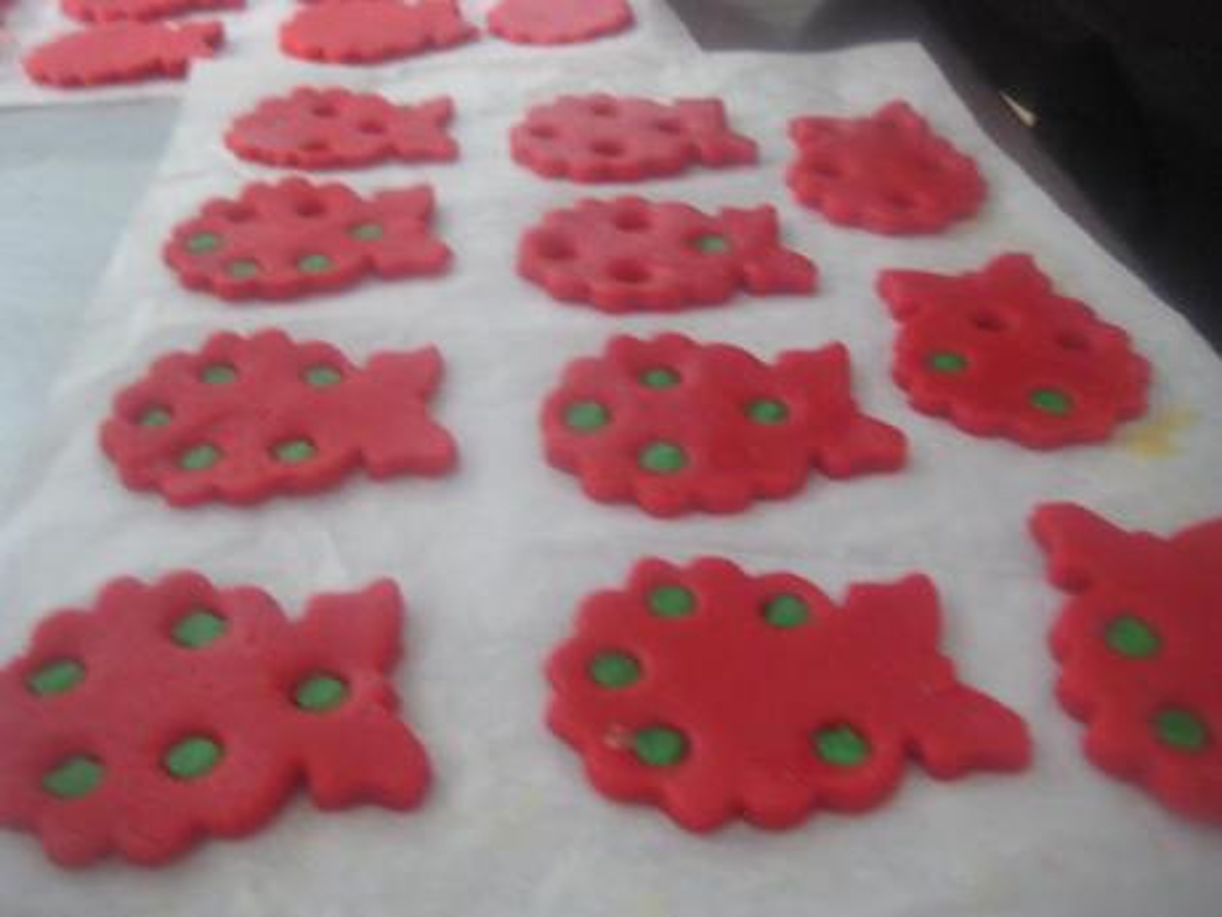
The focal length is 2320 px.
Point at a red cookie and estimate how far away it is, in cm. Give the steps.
Location: (766, 697)
Edge pixels: (548, 676), (1021, 724)
Size in the image = sqrt((1021 - 548)^2 + (724 - 676)^2) = 475 px
Real size: about 8.3 cm
Depth = focal length * real size / size in the image = 2320 * 8.3 / 475 = 40.5 cm
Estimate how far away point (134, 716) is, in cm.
39.9
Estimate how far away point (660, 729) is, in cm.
40.1
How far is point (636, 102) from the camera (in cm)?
59.6
